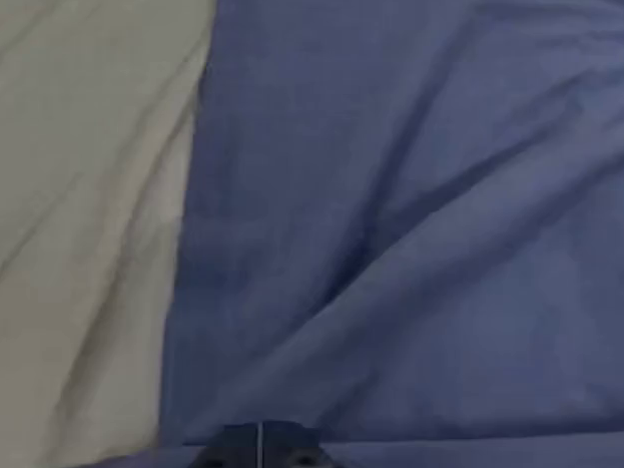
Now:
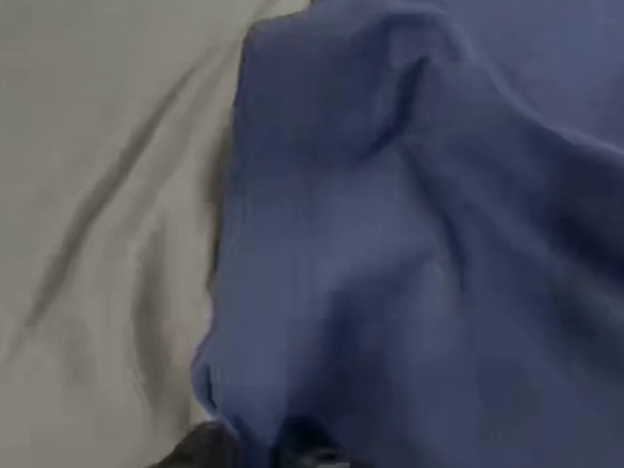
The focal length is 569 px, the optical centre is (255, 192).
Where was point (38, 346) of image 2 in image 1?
[62, 216]
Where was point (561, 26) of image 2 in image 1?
[346, 65]
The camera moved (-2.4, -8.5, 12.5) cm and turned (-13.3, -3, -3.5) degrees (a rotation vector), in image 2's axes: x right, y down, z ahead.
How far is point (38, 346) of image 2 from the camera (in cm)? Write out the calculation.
Same point in image 1: (62, 216)
Lens distortion: too large to triangulate
Estimated depth ~ 11.7 cm
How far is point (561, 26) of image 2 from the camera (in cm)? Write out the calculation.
Same point in image 1: (346, 65)
Lens distortion: too large to triangulate
Estimated depth ~ 16.0 cm
